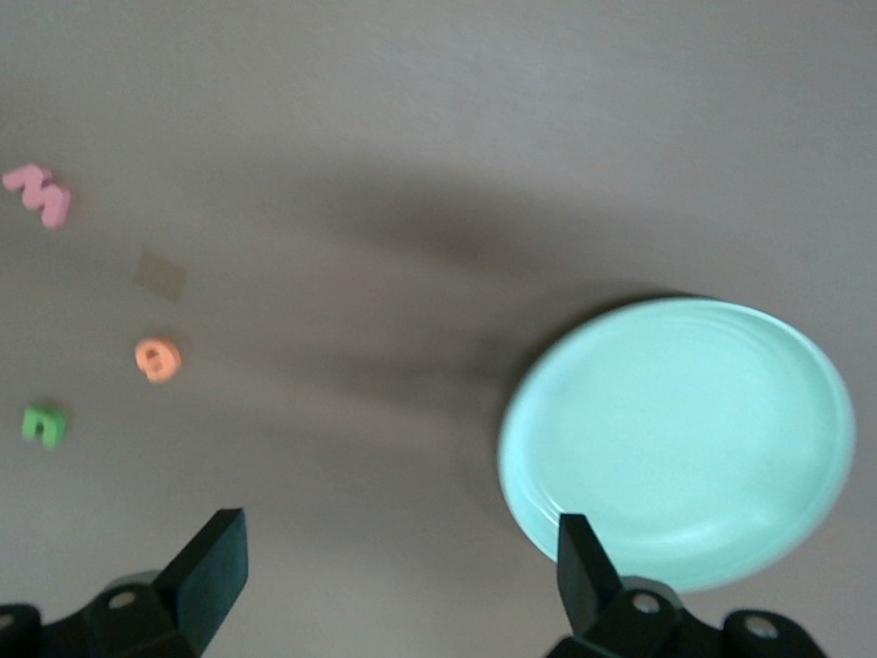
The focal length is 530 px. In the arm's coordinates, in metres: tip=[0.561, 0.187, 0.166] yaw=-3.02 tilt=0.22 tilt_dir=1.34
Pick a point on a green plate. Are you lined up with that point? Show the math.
Green plate: at (678, 439)
Spot straight below the gripper: (441, 344)
Error right in the image ≈ 0.146 m
Error up in the image ≈ -0.058 m
Image right, in the arm's axes = (cos(yaw), sin(yaw)) = (cos(-3.02), sin(-3.02)) = (-0.993, -0.121)
Image up, in the arm's axes = (-sin(yaw), cos(yaw)) = (0.121, -0.993)
Move = error right × image right + error up × image up = 0.146 × (-0.993, -0.121) + (-0.058) × (0.121, -0.993) = (-0.152, 0.040) m
Goal = tip + move = (0.561, 0.187) + (-0.152, 0.040) = (0.409, 0.227) m
Length of the move = √((-0.152)² + 0.040²) = 0.157 m
Lined up (within 0.02 m)? 0.157 ≥ 0.02, so no
